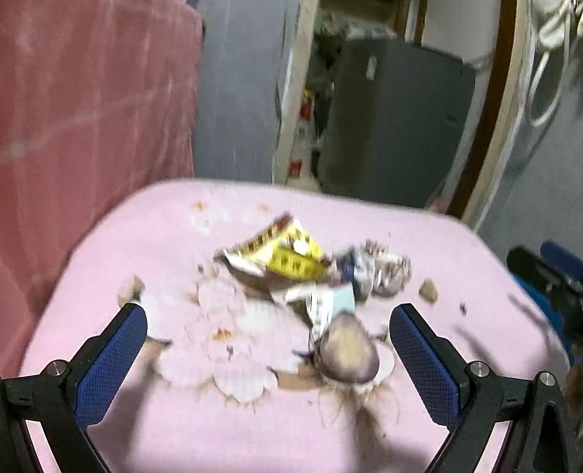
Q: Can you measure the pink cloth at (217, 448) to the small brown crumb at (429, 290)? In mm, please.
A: 205 millimetres.
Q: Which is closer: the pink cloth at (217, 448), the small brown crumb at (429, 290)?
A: The pink cloth.
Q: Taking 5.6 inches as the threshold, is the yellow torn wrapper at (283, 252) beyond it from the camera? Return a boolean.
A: True
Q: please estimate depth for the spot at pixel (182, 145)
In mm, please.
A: 501 millimetres.
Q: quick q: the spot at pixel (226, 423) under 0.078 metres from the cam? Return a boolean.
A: False
